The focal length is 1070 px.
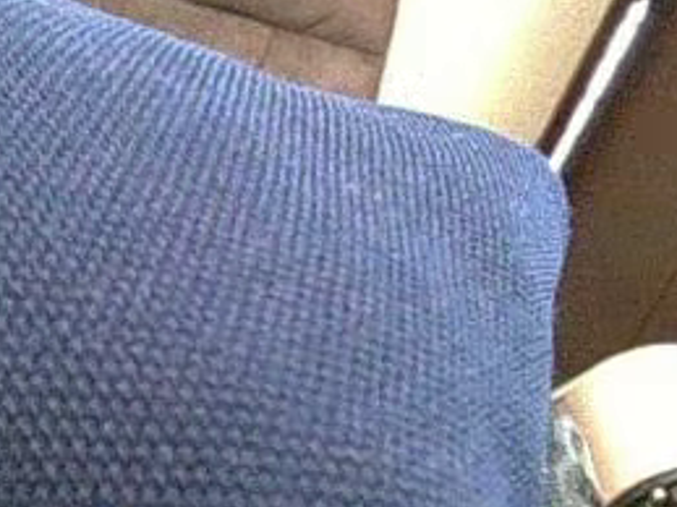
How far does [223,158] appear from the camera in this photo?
65 mm

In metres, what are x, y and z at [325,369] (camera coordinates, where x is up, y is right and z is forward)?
(-0.006, -0.001, 0.058)

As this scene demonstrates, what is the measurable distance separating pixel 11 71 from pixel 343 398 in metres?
0.029

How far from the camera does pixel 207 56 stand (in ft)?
0.240

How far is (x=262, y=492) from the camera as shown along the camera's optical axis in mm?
54

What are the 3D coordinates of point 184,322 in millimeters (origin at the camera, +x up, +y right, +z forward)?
(-4, -8, 57)

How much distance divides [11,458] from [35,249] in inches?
0.45

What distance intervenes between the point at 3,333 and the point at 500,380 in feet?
0.097

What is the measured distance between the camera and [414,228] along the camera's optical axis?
0.068 meters

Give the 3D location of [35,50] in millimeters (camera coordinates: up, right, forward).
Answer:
(13, -19, 66)

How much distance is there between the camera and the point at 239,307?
58 millimetres

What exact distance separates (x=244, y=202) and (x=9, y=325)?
1.6cm

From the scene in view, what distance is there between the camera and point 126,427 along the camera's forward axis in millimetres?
53

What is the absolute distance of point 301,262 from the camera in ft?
0.202

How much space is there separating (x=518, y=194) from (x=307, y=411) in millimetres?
28

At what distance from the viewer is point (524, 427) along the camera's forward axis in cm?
6.5

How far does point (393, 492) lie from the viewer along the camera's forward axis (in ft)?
0.181
